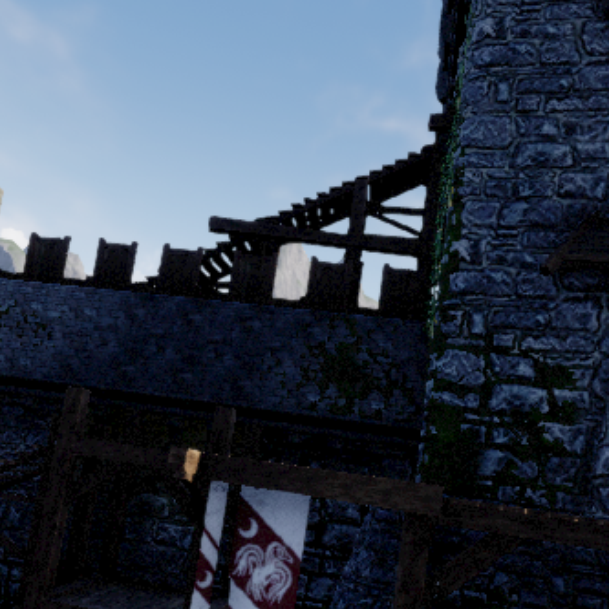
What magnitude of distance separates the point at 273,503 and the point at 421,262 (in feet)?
30.3

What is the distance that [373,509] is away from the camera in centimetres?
1071

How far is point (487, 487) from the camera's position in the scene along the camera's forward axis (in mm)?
10670

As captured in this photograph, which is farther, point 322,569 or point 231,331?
point 231,331

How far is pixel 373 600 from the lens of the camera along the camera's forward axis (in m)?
9.46

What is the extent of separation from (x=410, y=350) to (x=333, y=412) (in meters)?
2.32

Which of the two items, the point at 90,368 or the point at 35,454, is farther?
the point at 90,368

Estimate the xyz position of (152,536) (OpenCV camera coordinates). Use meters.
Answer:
(-3.75, 5.75, 13.51)

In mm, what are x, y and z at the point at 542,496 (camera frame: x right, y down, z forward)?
(4347, 3568, 10456)

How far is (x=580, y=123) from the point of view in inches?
499

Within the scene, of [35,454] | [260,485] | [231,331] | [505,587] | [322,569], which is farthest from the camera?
[231,331]

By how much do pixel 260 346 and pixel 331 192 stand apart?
206 inches

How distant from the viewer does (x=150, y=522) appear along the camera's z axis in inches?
537

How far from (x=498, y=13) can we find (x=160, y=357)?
1062 centimetres

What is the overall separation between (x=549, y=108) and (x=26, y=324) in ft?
43.0

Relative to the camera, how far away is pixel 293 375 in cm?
1396

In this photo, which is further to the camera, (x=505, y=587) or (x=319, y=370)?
(x=319, y=370)

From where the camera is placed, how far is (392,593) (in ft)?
31.1

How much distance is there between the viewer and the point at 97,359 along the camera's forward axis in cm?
1457

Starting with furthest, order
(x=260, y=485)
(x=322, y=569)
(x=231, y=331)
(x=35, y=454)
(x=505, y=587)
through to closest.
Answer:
(x=231, y=331) > (x=322, y=569) > (x=35, y=454) > (x=505, y=587) > (x=260, y=485)

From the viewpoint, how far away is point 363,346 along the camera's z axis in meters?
14.0

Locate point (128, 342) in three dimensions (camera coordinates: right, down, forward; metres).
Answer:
(-4.45, 1.06, 14.63)

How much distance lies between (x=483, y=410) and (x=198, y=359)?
686 cm
